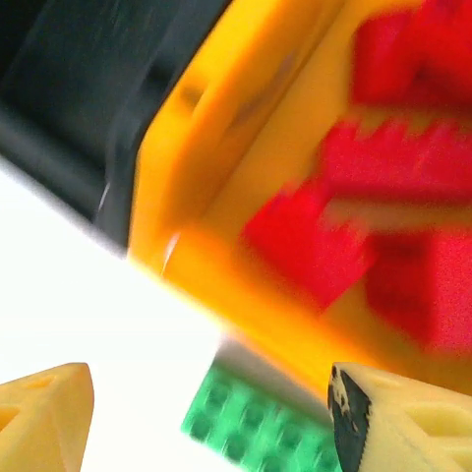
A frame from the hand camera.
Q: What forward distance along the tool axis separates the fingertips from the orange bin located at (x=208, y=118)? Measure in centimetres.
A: 3.9
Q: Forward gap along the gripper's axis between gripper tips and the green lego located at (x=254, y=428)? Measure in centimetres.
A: 3.6
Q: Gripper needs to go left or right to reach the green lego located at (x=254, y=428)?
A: right
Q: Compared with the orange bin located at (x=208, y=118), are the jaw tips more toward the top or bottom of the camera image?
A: bottom
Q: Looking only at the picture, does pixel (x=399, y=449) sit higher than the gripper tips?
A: no
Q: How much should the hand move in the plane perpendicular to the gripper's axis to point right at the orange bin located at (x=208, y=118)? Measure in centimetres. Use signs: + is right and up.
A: (+0.0, +5.5)
